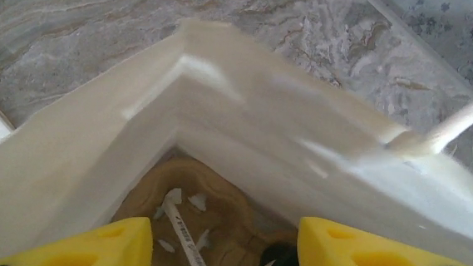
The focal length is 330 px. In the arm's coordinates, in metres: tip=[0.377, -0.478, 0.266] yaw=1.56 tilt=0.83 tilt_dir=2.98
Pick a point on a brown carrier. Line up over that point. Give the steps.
Brown carrier: at (199, 212)
Going straight down, the gripper lands at: (196, 237)
Gap right in the picture ≈ 0.001 m
Gap up in the picture ≈ 0.013 m
Picture right, in the arm's axes = (cos(yaw), sin(yaw)) = (cos(1.56), sin(1.56)) = (0.011, 1.000)
Picture up, in the arm's axes = (-sin(yaw), cos(yaw)) = (-1.000, 0.011)
Move = gap right · picture right + gap up · picture up = 0.001 · (0.011, 1.000) + 0.013 · (-1.000, 0.011) = (-0.013, 0.001) m
New position = tip + move = (0.377, -0.478) + (-0.013, 0.001) = (0.364, -0.477) m
Length of the move = √((-0.013)² + 0.001²) = 0.013 m
Lined up before moving (within 0.02 m)? 0.013 < 0.02, so yes
